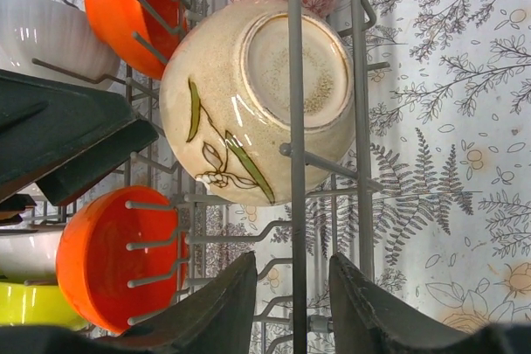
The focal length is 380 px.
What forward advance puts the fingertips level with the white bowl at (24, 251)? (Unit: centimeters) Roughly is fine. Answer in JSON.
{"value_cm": 8}
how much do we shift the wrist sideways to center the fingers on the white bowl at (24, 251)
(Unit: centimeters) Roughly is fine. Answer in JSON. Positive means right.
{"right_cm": -21}
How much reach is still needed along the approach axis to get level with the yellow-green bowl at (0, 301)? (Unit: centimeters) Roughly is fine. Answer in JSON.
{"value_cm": 5}
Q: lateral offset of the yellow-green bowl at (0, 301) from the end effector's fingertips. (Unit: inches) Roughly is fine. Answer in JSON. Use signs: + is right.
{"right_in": -9}
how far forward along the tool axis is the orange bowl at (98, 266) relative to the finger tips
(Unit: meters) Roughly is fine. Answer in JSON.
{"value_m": 0.05}
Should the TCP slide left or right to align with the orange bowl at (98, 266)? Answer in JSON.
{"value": "left"}
